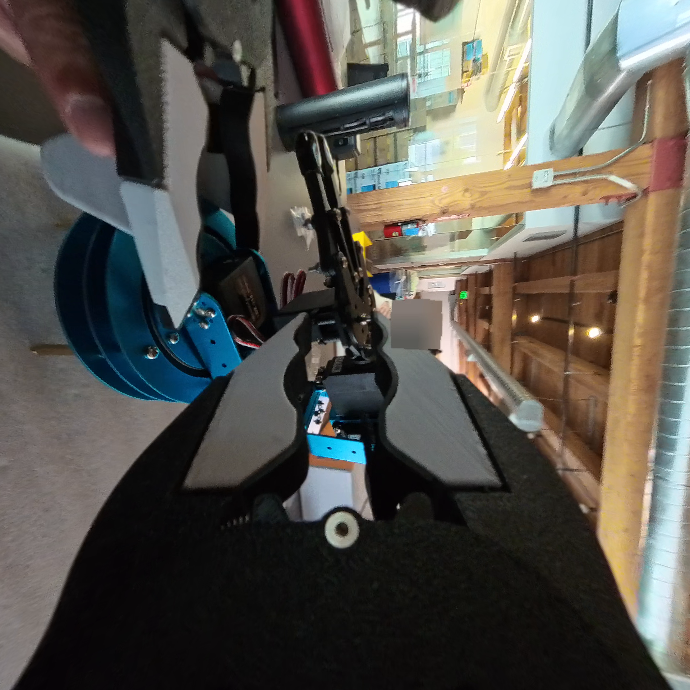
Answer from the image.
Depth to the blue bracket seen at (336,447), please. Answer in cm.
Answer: About 20.4 cm.
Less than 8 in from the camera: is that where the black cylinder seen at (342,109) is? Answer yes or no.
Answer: No.
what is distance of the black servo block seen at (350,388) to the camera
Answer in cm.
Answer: About 17.3 cm.
